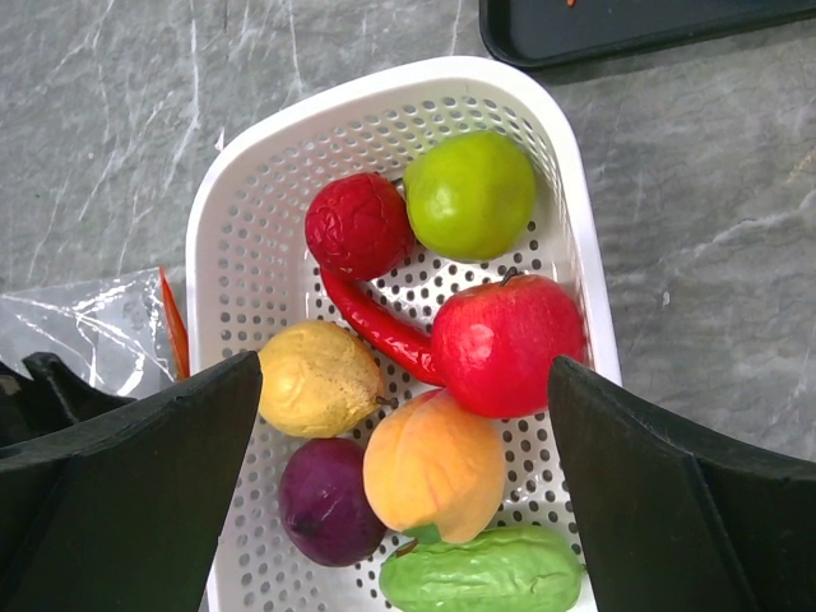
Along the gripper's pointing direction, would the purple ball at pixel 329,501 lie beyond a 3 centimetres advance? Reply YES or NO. NO
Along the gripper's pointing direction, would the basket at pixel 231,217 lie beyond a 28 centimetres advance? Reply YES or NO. NO
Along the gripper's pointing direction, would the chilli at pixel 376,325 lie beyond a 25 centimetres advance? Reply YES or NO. NO
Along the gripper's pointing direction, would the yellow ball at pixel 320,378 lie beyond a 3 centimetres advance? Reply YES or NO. YES
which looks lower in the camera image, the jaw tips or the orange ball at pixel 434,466 the orange ball at pixel 434,466
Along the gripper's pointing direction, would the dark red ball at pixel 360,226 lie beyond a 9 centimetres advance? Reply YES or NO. YES
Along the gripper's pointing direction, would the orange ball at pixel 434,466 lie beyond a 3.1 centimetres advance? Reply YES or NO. NO
